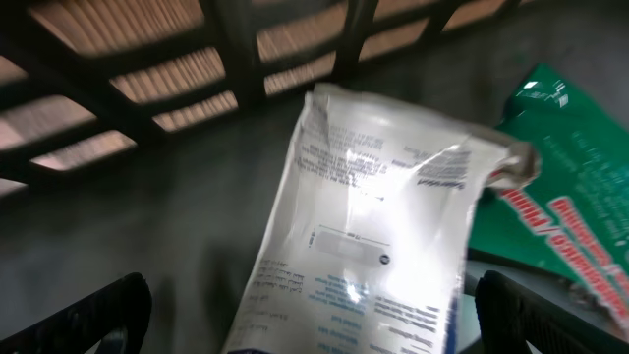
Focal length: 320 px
(1) The white pouch seen at x=391, y=166 within 10 cm of the fingers' ends?
(A) Yes
(B) No
Solution: (A)
